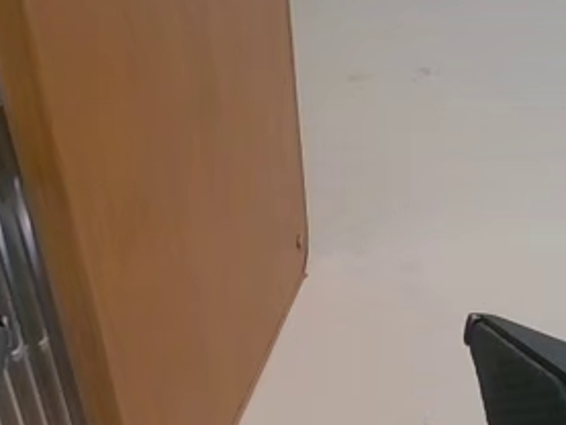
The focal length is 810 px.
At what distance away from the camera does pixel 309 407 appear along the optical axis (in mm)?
245

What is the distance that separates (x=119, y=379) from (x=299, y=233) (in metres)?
0.142

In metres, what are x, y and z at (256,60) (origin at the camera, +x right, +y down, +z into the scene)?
(-0.009, -0.046, 0.252)

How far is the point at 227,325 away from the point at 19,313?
0.247 feet

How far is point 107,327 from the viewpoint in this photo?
16.3 cm

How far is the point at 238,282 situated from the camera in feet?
0.783

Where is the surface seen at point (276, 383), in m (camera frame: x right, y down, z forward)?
(-0.002, 0.055, 0.256)

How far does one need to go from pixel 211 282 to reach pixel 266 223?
0.051 m

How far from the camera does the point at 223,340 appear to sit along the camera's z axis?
228 mm

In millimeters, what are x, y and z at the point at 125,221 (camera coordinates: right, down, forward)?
(-33, 2, 168)

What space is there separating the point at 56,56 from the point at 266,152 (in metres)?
0.126

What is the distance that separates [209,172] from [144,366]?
0.059 m

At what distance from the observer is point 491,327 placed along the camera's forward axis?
10.6 cm

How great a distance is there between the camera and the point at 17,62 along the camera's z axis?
137 millimetres

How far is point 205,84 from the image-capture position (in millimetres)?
211

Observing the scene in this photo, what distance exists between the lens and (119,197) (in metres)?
0.166

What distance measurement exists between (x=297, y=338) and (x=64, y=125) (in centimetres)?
15.1

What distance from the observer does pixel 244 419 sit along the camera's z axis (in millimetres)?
243
